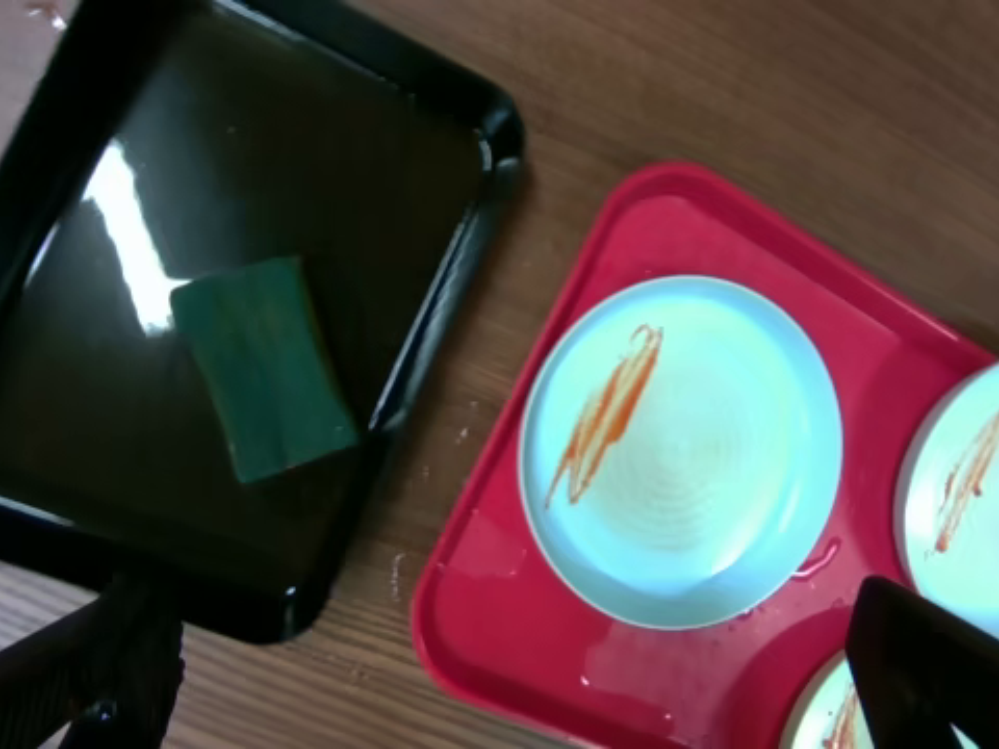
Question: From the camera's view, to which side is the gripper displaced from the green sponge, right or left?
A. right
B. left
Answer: A

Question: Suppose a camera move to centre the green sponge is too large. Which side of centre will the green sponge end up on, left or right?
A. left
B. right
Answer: B

